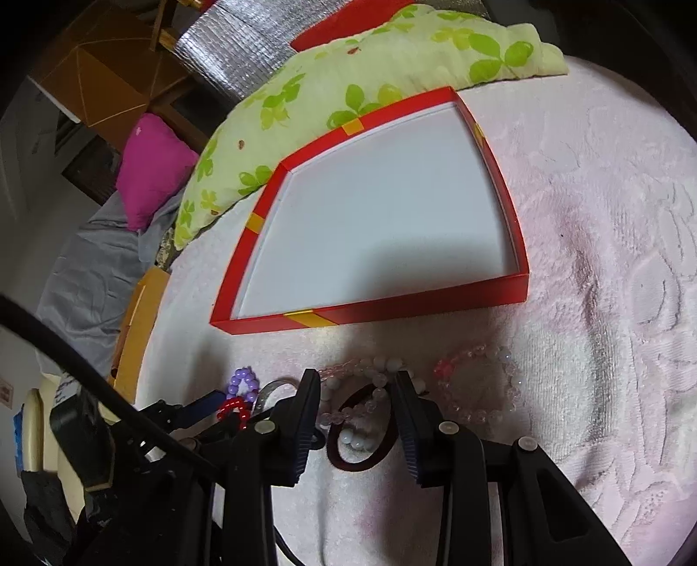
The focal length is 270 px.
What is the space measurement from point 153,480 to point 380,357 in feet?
0.446

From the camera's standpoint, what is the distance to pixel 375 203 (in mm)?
222

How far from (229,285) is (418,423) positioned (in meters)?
0.251

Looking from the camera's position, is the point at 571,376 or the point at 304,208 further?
the point at 304,208

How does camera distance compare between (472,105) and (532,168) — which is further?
(472,105)

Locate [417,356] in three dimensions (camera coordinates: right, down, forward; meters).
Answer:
(0.037, 0.029, 0.150)

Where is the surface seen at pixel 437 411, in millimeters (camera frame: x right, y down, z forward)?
(30, 37, 87)

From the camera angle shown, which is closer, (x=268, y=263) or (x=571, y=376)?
(x=571, y=376)

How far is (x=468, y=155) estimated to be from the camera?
0.191 meters

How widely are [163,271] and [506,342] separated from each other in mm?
766

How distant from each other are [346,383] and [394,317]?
0.169ft

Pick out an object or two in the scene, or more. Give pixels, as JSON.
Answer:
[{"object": "maroon hair tie", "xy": [374, 461]}, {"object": "clear pink bracelet", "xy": [509, 392]}, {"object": "pale bead bracelet", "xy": [379, 361]}]

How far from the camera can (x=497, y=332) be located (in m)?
0.131

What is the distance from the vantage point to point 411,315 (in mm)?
158

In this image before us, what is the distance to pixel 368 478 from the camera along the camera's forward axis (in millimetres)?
133

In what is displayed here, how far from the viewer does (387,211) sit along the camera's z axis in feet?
0.687

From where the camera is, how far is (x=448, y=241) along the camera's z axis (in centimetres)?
16.8

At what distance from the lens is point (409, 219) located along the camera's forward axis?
19.3 cm
